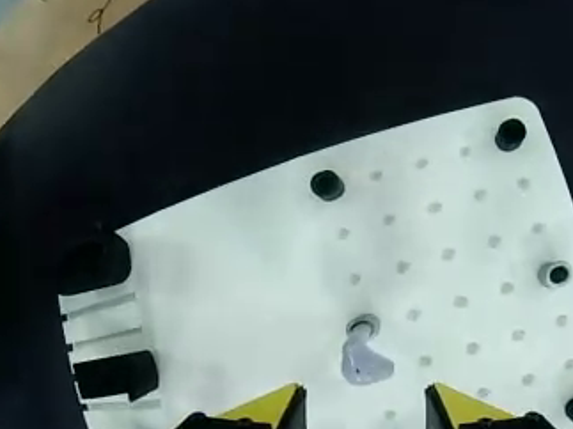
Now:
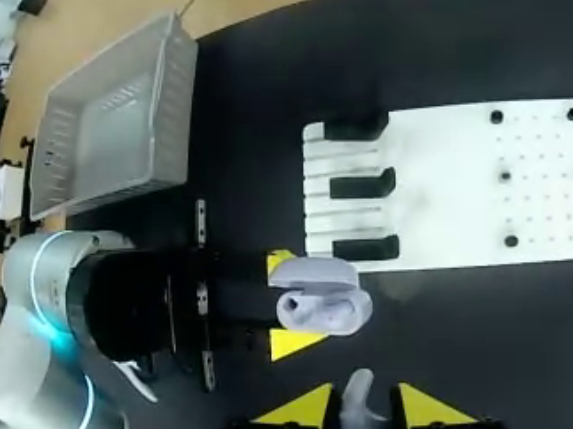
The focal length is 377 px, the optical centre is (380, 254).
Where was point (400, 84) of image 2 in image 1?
[163, 155]
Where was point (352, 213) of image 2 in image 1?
[129, 409]
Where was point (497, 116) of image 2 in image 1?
[328, 182]
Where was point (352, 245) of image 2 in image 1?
out of view
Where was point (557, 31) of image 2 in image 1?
out of view
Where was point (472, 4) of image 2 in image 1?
out of view
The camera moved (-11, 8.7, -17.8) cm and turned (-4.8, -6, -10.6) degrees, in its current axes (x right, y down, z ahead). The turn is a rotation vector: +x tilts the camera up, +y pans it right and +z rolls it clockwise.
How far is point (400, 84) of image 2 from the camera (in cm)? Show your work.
Same point in image 1: (163, 155)
Lens distortion: too large to triangulate
Estimated depth ≈ 36.4 cm
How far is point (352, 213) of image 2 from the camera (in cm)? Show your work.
Same point in image 1: (129, 409)
Lens distortion: too large to triangulate
Estimated depth ≈ 36.5 cm
